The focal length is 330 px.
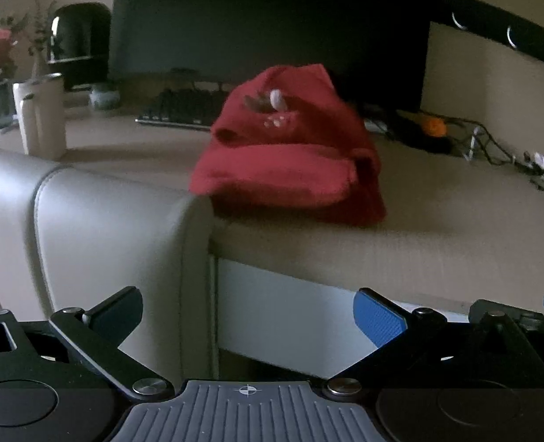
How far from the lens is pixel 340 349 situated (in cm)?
32.2

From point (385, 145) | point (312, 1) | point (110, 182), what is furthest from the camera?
point (385, 145)

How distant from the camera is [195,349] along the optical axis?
31.2cm

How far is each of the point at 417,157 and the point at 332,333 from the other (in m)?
0.43

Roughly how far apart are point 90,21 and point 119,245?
766 mm

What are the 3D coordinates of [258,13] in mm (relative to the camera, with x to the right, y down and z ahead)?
(-20, -411, 562)

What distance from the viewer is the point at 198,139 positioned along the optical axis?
0.55 meters

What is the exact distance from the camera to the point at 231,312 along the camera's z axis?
1.098 ft

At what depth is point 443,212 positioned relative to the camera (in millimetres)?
414

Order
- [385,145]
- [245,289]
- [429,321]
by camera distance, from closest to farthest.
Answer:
[429,321], [245,289], [385,145]

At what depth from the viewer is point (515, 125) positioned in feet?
2.06

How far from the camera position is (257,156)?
0.33 meters

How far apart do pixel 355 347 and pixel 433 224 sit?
182 millimetres

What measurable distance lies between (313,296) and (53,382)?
0.27m

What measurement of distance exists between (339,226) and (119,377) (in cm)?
31.4

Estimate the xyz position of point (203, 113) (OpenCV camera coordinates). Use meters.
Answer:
(-0.134, -0.211, 0.617)

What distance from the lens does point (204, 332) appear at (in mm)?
324

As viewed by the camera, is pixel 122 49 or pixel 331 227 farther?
pixel 122 49

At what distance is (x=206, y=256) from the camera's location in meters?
0.29

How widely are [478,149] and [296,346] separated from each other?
1.980 ft

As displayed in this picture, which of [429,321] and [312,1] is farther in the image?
[312,1]

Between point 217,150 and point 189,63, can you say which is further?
point 189,63

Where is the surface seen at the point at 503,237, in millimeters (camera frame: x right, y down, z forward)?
(322, 26, 375)
